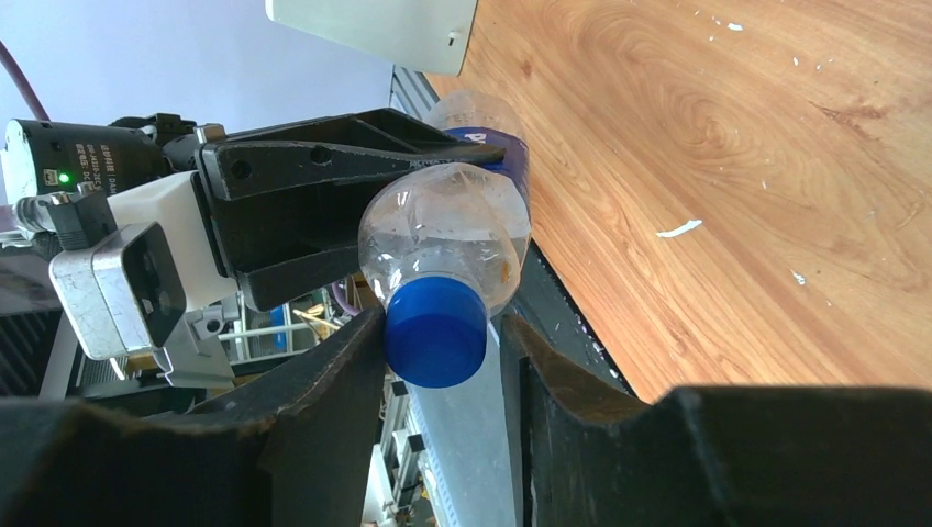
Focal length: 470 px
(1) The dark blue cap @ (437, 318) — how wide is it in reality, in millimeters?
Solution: 27
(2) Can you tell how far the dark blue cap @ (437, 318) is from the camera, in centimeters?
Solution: 12.3
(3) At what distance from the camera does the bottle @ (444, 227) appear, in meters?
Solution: 0.154
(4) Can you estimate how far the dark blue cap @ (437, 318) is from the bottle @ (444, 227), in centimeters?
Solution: 4.1
